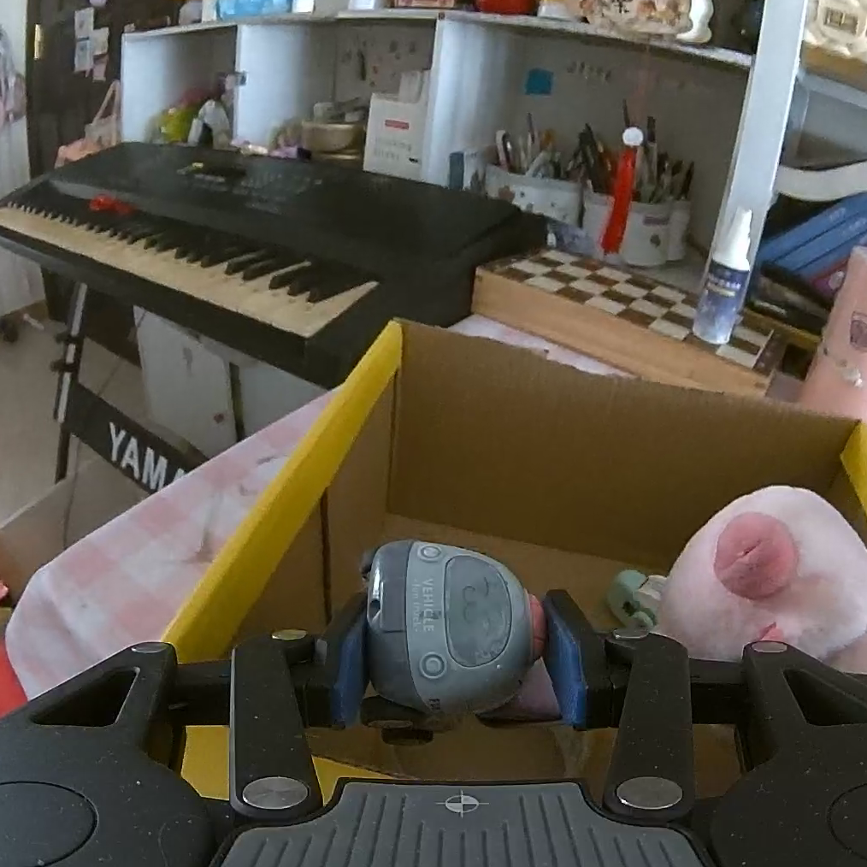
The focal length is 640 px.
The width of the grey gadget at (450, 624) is 3.3 cm.
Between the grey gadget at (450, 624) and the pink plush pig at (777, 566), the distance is 8.4 cm.
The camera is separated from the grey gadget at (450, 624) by 12.3 cm.
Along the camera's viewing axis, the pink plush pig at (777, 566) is 14.5 cm out.
